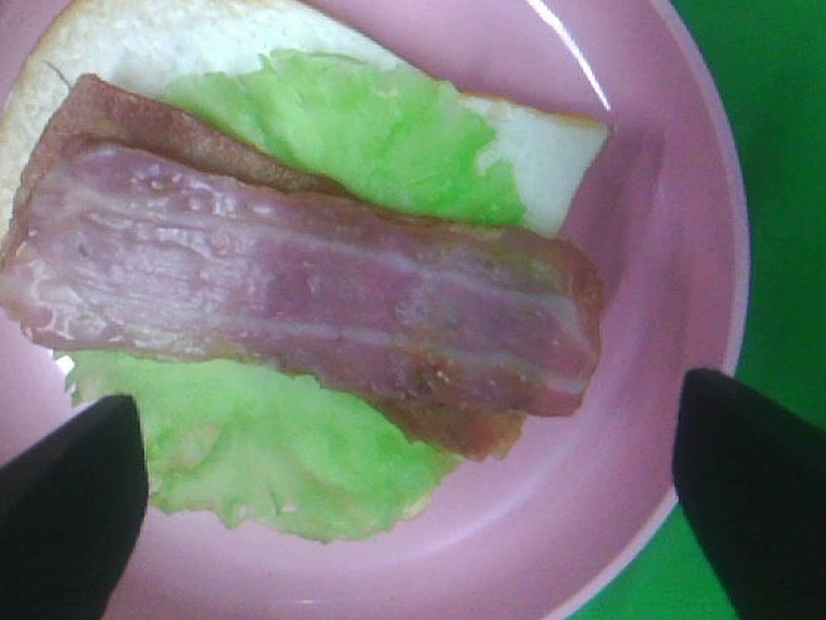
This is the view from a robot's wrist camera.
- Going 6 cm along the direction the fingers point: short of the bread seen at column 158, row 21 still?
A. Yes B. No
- A
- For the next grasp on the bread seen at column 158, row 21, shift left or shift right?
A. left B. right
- A
